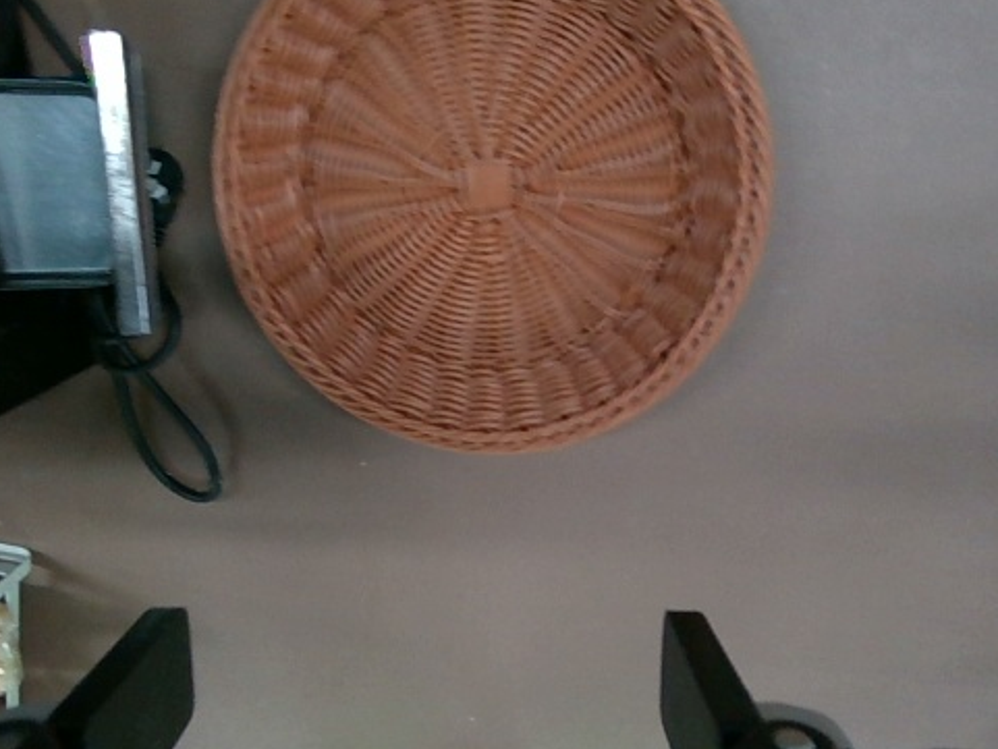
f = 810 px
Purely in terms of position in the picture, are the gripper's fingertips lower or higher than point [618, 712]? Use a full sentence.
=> The gripper's fingertips are higher in the picture.
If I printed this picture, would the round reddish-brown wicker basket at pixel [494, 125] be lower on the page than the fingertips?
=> No.
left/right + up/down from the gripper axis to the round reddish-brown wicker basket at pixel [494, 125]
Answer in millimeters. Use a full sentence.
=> It's 15 millimeters right and 136 millimeters up in the gripper's frame.
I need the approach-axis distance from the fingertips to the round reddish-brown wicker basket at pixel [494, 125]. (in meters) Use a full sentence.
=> Projected onto the approach axis, the distance from the fingertips to the round reddish-brown wicker basket at pixel [494, 125] comes to 0.316 meters.
